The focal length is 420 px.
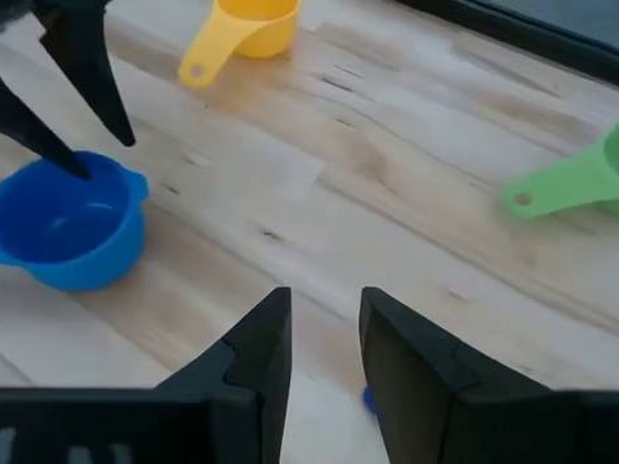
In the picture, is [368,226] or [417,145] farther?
[417,145]

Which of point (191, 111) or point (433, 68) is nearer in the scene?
point (191, 111)

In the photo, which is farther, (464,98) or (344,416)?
(464,98)

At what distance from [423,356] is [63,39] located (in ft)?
0.769

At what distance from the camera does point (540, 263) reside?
0.278 metres

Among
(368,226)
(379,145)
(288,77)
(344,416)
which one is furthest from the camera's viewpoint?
(288,77)

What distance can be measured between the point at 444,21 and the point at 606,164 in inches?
8.54

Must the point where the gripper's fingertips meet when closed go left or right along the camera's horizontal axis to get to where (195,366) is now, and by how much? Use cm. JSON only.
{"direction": "left", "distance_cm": 2.3}

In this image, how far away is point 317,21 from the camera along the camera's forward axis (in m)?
0.403

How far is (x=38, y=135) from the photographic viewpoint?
0.669ft

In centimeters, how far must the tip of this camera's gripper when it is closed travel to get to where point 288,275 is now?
15.2

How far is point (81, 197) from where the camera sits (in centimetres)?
25.9

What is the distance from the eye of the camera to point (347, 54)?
37.9 cm

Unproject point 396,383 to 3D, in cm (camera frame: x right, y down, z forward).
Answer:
(1.6, 2.8, 8.0)

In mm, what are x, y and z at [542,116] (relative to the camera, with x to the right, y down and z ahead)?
(190, -94, 353)

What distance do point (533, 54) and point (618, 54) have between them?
2.59 inches

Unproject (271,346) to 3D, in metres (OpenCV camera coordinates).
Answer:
(-0.007, 0.020, 0.072)

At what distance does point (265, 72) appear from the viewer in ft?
1.175

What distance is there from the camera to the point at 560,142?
338 millimetres

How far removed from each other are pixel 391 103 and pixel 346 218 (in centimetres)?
12.3

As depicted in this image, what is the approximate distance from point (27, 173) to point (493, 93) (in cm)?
35.3

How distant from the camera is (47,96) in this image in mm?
323

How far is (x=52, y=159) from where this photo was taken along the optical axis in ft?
0.703

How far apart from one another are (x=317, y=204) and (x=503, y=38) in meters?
0.265

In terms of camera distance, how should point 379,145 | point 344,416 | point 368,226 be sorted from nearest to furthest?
point 344,416 < point 368,226 < point 379,145

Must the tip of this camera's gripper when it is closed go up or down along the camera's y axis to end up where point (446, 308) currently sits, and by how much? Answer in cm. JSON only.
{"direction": "down", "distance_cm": 2.7}

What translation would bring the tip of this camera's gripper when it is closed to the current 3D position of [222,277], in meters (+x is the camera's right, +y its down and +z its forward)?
(-0.059, 0.009, 0.146)
